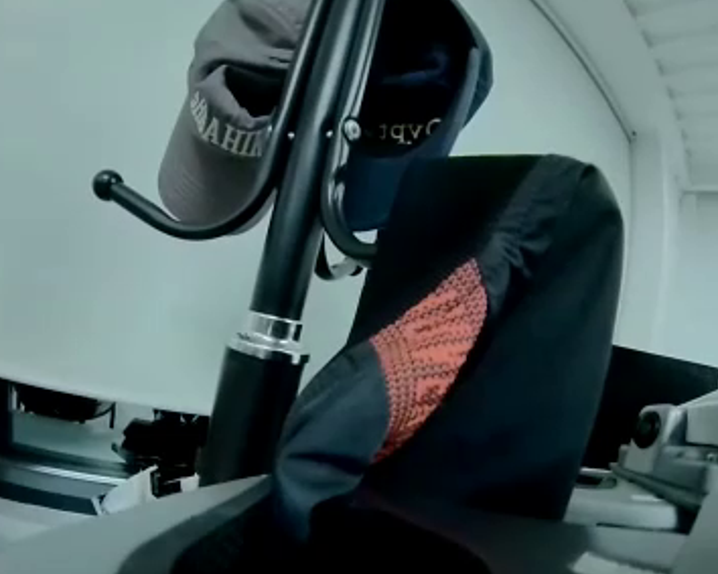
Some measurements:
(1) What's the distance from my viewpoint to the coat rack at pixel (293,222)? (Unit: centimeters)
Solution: Around 16.3 cm.
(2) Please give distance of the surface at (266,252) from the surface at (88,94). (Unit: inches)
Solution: Around 20.8 in.
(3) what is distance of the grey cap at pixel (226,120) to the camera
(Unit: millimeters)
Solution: Around 181 mm.
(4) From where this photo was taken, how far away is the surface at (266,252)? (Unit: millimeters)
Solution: Around 165 mm.
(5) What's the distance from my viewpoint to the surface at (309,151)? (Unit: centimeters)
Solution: Around 16.5 cm.
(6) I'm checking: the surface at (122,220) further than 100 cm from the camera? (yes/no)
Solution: No.
